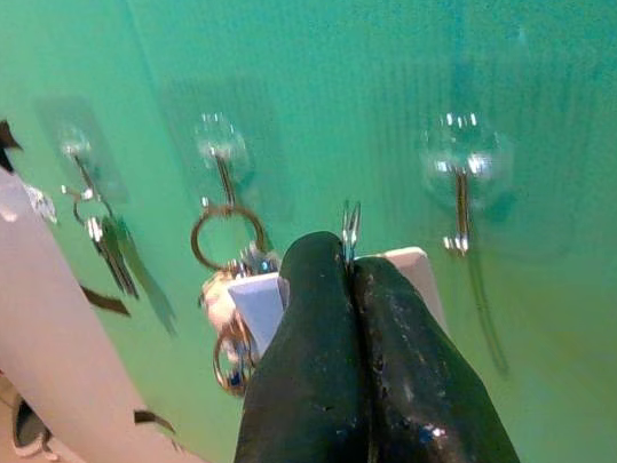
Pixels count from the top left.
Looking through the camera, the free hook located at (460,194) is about 5.2 in away.
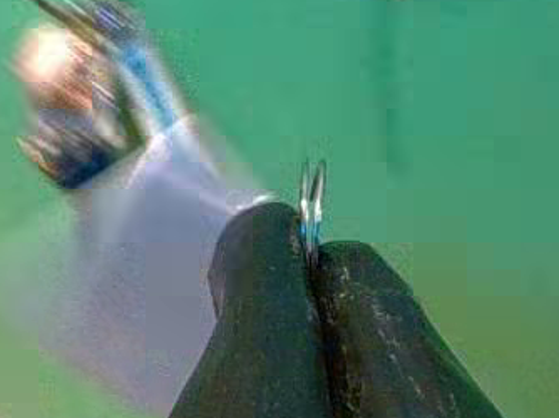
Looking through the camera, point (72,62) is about 7.7 in away.
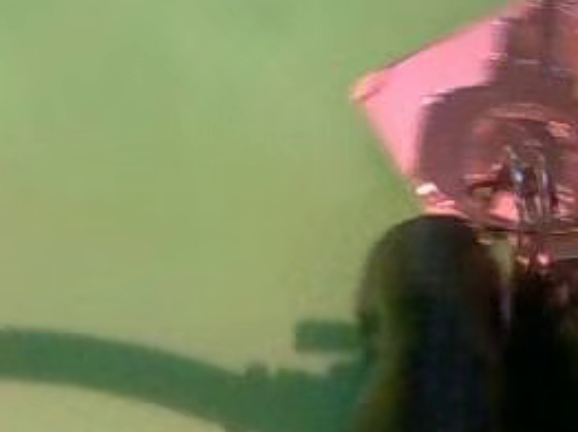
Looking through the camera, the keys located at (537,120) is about 4.5 in away.
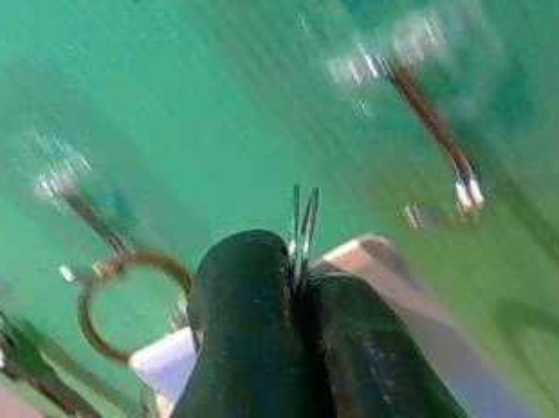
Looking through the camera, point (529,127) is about 4.0 in away.
